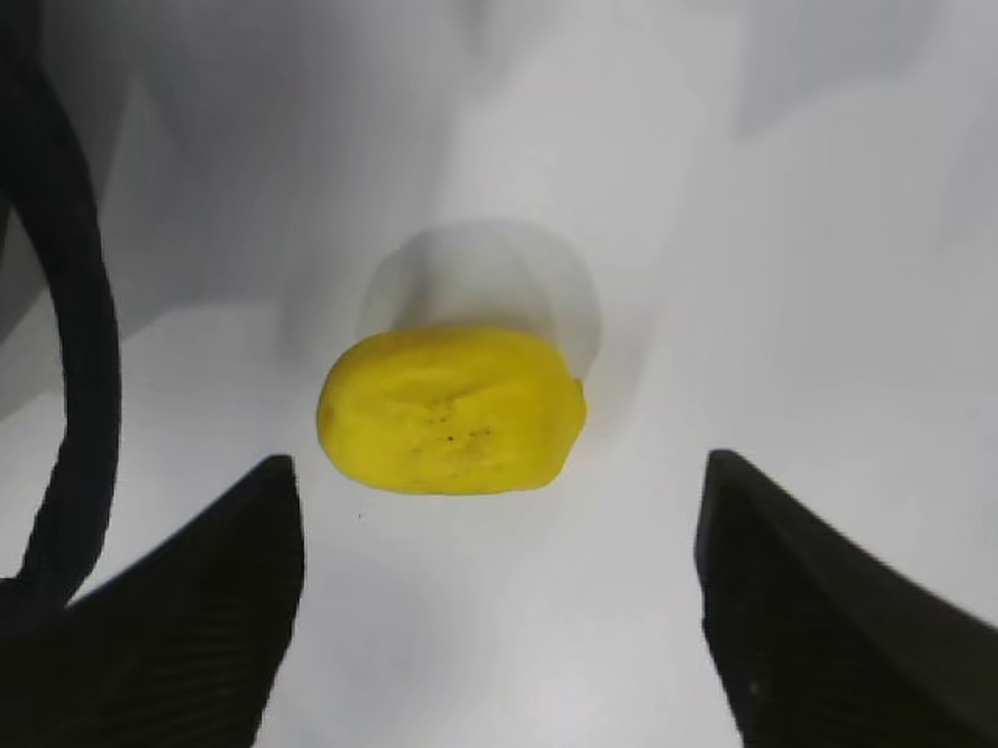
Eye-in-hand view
sideways alignment to the lemon near column 452, row 409	Left 9 millimetres
camera-to-lemon near column 452, row 409 distance	182 millimetres
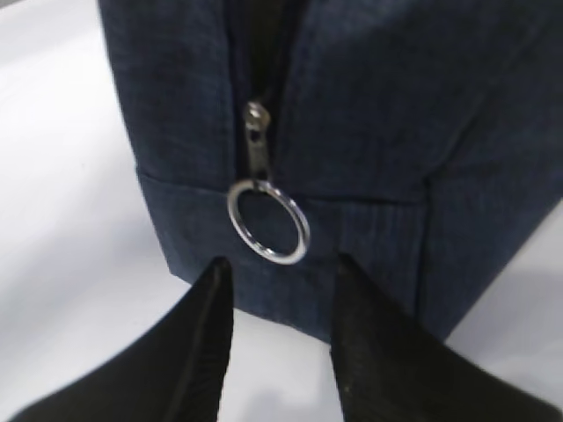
sideways alignment to the zipper slider near column 256, row 141	Left 6 millimetres
camera-to-zipper slider near column 256, row 141 distance	120 millimetres
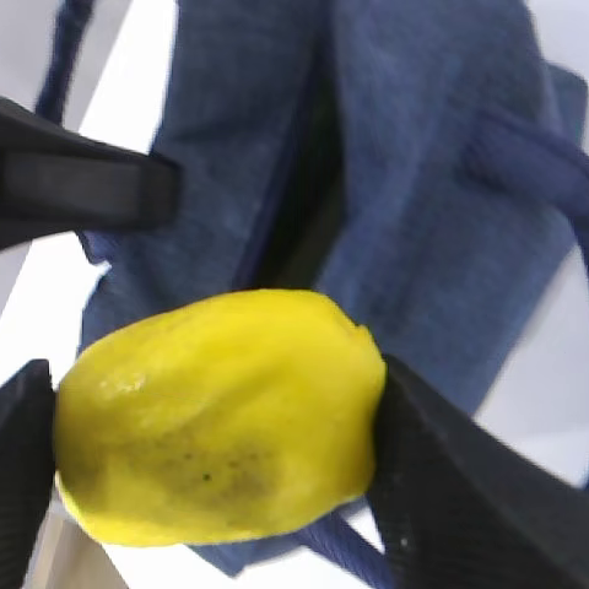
sideways alignment to the bag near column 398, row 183	Right 56 millimetres
camera-to-lemon distance	100 millimetres
